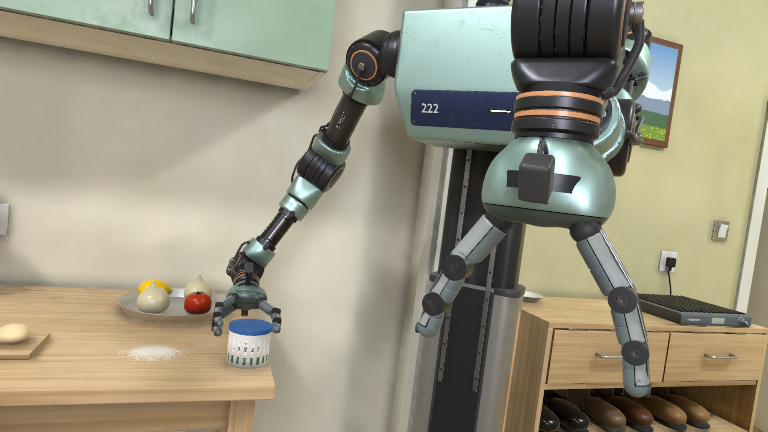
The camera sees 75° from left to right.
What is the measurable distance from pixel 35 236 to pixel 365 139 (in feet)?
3.171

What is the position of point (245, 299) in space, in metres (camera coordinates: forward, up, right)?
(1.110, -0.185, -0.307)

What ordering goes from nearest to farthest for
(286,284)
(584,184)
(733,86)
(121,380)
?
(584,184) < (121,380) < (286,284) < (733,86)

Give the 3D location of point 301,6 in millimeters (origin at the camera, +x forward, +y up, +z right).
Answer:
(1192, 499, -196)

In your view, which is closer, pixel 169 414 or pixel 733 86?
pixel 169 414

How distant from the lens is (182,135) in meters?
1.440

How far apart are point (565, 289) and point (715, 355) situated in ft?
1.711

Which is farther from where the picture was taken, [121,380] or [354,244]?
[354,244]

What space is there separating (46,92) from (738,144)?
2.548 m

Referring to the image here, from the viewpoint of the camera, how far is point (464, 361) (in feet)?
3.688

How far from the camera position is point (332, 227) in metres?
1.608

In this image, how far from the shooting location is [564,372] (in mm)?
1507

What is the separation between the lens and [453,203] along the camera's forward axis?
3.741ft

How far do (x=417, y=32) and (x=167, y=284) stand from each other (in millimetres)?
911

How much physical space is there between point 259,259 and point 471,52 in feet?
2.268

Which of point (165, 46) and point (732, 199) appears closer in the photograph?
point (165, 46)

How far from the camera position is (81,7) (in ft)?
3.442

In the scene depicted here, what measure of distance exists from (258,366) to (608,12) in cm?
86.8

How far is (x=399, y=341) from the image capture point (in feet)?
5.652

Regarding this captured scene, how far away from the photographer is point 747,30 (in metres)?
2.100

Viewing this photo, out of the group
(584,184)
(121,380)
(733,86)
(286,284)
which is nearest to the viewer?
(584,184)

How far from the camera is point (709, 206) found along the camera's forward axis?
2127mm

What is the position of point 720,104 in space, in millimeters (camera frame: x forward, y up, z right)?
(2091, 466, 1405)
